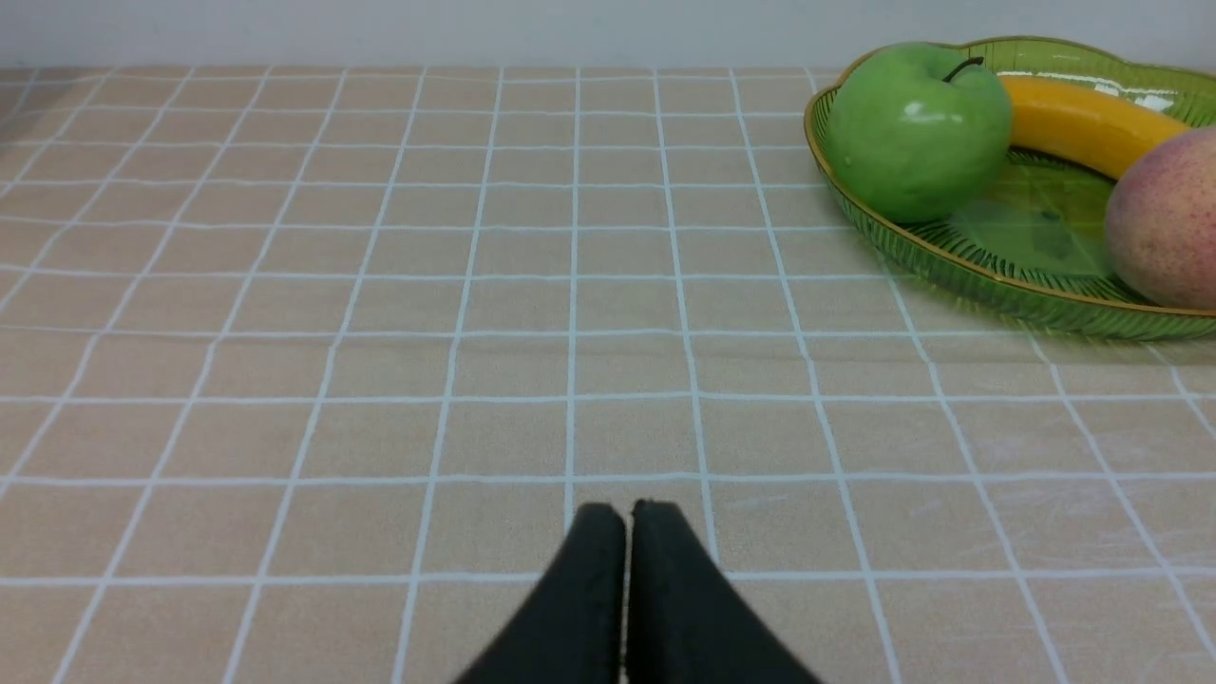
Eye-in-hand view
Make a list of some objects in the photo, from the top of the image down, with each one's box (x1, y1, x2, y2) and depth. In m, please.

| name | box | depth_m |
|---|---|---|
| green basket | [804, 37, 1216, 341] | 0.406 |
| green apple | [825, 43, 1013, 223] | 0.375 |
| yellow banana | [999, 74, 1190, 180] | 0.432 |
| red peach | [1105, 126, 1216, 310] | 0.352 |

